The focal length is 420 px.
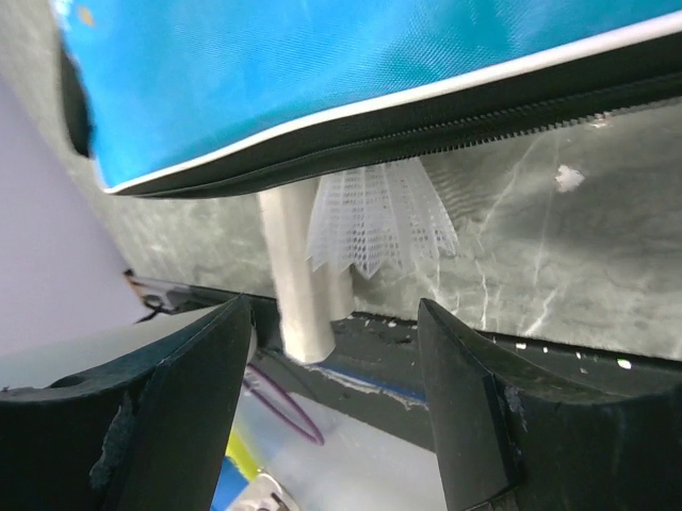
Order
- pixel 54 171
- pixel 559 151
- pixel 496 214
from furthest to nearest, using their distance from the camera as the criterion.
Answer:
pixel 54 171 > pixel 496 214 > pixel 559 151

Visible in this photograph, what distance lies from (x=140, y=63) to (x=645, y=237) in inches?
7.34

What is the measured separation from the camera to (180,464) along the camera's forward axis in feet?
0.288

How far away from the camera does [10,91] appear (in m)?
0.580

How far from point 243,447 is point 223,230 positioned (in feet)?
2.225

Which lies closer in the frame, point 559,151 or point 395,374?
point 559,151

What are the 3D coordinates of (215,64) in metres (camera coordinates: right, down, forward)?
(-0.041, -0.059, 0.129)

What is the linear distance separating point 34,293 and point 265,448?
1.439ft

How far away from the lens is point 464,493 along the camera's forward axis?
3.56 inches

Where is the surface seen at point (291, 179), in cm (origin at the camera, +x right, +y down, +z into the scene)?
(-2.1, -2.6, 14.8)

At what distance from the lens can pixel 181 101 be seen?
0.150 metres

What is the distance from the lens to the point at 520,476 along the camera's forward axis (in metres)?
0.063

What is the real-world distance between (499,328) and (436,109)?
0.129 metres

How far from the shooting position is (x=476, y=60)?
0.275 feet

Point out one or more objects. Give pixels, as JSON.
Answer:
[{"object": "shuttlecock", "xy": [378, 218]}]

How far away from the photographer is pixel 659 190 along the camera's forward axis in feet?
0.395

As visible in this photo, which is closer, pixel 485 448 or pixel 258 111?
pixel 485 448

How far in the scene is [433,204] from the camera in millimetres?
171
